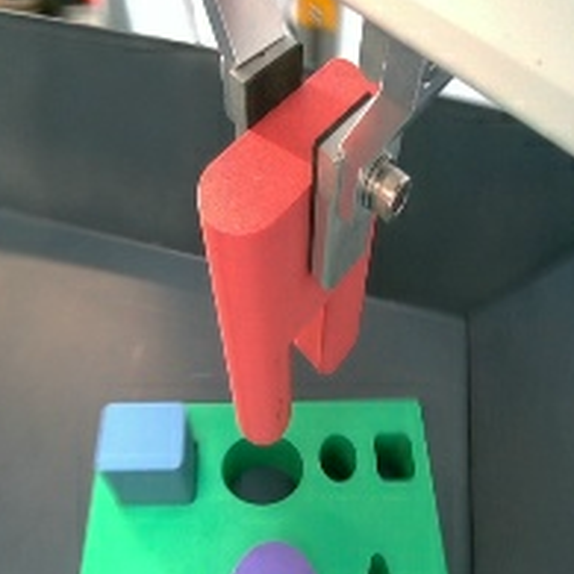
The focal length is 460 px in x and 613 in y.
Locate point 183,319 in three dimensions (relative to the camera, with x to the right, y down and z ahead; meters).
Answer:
(-0.096, 0.023, 0.424)

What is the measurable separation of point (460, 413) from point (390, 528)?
0.129 m

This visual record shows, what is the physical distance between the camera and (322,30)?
39.8 cm

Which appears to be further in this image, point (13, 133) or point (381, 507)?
point (13, 133)

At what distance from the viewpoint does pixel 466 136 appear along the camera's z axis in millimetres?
350

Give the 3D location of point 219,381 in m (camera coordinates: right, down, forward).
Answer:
(-0.059, 0.062, 0.397)

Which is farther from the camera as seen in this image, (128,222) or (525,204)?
(128,222)

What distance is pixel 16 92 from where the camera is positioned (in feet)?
1.322

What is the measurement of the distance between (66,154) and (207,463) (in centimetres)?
26.6

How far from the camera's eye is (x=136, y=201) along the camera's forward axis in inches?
17.35

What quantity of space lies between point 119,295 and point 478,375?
0.331 m

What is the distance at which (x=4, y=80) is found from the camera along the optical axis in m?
0.400

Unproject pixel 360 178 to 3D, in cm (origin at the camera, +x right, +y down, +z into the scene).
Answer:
(1.8, -2.0, 11.5)

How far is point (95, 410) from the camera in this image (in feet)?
1.248

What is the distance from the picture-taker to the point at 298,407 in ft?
1.097

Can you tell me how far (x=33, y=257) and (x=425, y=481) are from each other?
39.3cm

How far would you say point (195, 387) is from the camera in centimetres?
39.4

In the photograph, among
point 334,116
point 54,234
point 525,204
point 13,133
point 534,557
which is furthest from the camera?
point 54,234

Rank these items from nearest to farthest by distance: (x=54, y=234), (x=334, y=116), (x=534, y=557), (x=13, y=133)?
1. (x=334, y=116)
2. (x=534, y=557)
3. (x=13, y=133)
4. (x=54, y=234)

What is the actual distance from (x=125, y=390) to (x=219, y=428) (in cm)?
11.3

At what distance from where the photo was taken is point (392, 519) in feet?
0.983

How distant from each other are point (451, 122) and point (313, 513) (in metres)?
0.235

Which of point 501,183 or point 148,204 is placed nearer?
point 501,183
